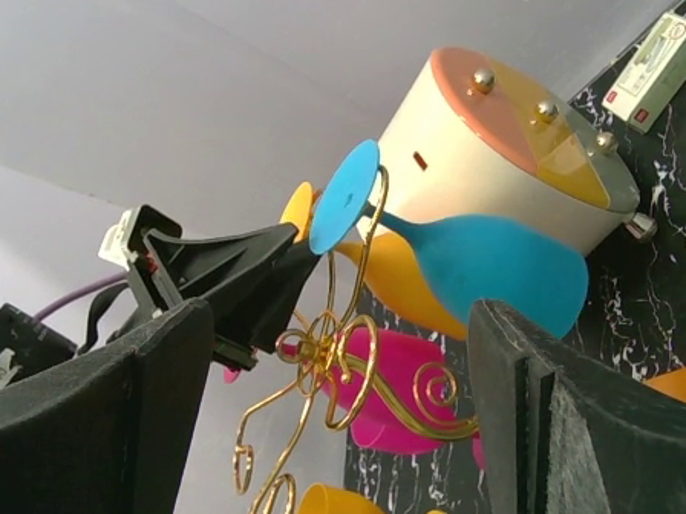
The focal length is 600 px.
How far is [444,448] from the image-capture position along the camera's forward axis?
2.499 ft

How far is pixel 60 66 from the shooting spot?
837 millimetres

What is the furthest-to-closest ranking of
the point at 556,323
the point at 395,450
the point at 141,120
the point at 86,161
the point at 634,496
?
the point at 86,161
the point at 141,120
the point at 395,450
the point at 556,323
the point at 634,496

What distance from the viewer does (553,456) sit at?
87 mm

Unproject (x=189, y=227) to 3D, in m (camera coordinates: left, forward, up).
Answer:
(0.278, 1.107, 0.055)

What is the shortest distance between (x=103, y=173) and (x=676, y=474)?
1047 mm

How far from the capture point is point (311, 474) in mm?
986

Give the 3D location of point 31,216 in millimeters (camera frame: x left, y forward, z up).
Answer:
(494, 975, 65)

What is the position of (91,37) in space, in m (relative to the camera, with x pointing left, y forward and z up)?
(0.331, 0.798, 0.290)

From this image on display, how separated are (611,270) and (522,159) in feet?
0.653

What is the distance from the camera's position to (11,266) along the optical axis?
3.034 feet

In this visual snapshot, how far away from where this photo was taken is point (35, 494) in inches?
2.74

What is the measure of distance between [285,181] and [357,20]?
0.322 m

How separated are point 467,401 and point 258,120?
494 mm

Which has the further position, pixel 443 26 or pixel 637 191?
pixel 443 26

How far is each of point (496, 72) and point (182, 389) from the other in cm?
53.9

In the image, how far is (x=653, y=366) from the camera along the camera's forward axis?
524 mm

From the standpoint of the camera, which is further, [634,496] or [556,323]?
[556,323]

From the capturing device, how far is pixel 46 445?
0.072m

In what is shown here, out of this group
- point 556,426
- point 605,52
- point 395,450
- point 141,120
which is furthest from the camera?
point 141,120

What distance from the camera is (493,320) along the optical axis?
0.410ft

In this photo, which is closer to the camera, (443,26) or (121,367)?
(121,367)

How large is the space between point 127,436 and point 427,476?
74.0 centimetres
